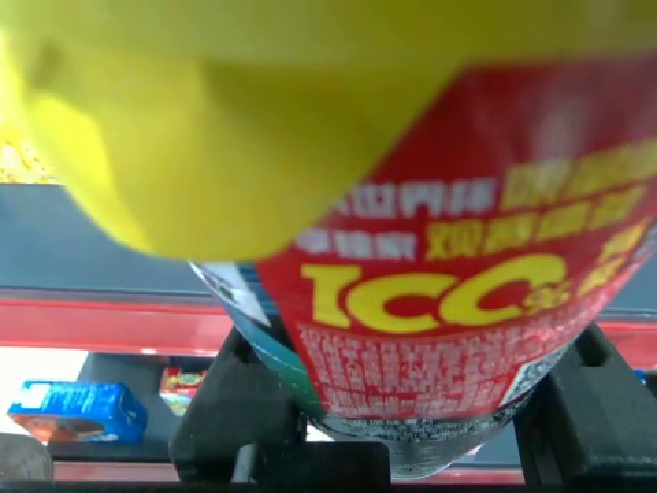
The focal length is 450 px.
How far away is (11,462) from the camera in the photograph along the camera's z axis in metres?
0.291

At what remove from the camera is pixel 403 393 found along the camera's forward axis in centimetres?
6.0

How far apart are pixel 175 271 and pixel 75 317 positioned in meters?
0.074

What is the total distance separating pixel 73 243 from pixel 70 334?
0.069 meters

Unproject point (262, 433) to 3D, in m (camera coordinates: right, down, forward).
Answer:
(-0.010, 0.029, 0.069)

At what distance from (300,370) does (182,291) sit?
0.284 m

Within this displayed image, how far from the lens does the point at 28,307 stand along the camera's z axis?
0.330m

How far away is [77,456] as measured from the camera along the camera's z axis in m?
0.619

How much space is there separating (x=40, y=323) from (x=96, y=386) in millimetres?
305

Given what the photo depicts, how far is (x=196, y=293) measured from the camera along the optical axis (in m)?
0.326

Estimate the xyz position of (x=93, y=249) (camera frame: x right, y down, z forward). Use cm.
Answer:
(-17.4, 0.3, 35.1)

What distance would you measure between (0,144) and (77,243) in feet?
0.311

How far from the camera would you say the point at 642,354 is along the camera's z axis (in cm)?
32.5

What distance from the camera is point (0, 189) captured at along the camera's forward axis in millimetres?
394

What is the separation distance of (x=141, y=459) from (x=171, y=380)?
0.115 m

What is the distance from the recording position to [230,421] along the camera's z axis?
72mm

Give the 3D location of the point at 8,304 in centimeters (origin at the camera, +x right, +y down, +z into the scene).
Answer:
(-22.0, 4.1, 33.0)

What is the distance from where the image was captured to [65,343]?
13.37 inches
